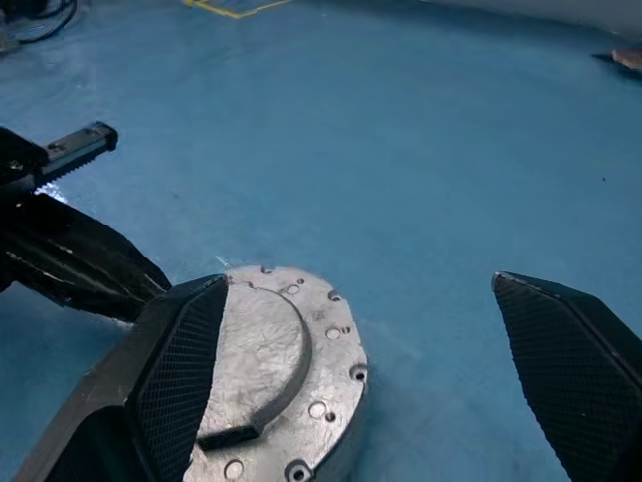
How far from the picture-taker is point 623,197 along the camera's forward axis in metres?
0.237

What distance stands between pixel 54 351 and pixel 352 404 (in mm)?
162

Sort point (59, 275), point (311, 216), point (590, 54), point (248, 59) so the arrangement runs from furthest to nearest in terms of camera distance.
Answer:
1. point (248, 59)
2. point (590, 54)
3. point (311, 216)
4. point (59, 275)

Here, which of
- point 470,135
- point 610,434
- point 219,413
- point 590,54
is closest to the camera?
point 610,434

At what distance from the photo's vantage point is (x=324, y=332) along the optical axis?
0.145 meters

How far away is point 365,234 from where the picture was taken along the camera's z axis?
233mm

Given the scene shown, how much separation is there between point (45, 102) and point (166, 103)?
0.151 metres

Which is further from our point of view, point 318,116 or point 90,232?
point 318,116

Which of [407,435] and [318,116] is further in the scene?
[318,116]

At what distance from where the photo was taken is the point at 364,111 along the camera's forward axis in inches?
13.16

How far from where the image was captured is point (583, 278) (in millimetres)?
198

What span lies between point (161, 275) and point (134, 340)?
99mm

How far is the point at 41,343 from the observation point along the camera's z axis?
204mm

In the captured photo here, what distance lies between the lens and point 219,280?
0.320ft

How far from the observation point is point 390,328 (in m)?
0.188

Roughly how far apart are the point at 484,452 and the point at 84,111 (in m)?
0.439

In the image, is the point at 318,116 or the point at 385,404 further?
the point at 318,116

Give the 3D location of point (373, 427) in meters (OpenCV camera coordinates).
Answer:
(0.022, 0.074, 0.156)

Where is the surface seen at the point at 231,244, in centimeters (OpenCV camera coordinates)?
(-5.1, 0.2, 23.7)

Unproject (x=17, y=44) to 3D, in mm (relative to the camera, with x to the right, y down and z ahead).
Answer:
(-446, -293, 582)

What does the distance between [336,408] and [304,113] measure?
0.271 metres

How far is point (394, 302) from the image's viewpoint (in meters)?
0.198

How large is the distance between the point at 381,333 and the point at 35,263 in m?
0.145
